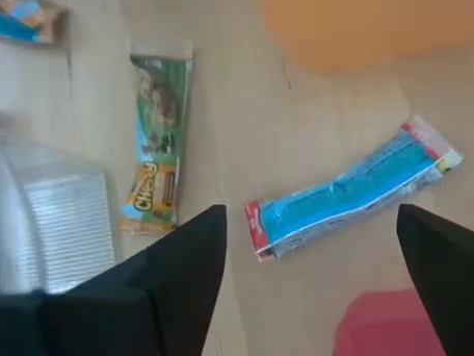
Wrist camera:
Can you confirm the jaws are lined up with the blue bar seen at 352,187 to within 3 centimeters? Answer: nope
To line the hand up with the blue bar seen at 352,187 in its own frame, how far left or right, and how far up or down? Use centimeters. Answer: right 3.4 centimeters, down 2.8 centimeters
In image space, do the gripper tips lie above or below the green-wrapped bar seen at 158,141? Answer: below
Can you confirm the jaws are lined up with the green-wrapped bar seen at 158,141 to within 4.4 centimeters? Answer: nope
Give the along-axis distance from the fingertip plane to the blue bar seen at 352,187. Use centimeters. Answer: approx. 9.5 centimeters
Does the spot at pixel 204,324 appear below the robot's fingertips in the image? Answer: yep
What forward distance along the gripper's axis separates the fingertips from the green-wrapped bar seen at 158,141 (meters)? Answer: approx. 0.123 meters
